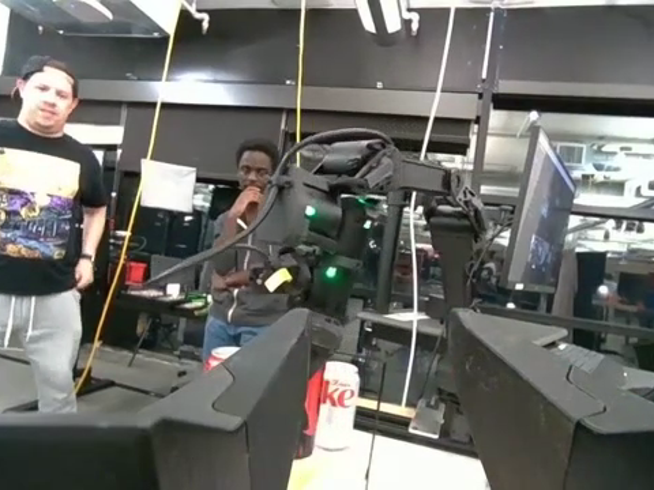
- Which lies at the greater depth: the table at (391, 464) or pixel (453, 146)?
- It's pixel (453, 146).
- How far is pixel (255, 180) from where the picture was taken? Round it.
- The depth is 2.1 m.
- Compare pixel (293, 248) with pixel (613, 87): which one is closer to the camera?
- Pixel (293, 248), it seems.
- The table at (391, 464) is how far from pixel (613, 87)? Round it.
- Roughly 3.1 m.
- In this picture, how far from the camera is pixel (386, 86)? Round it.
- Somewhere near 3.3 m.
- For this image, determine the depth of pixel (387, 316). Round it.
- It's 1.3 m away.
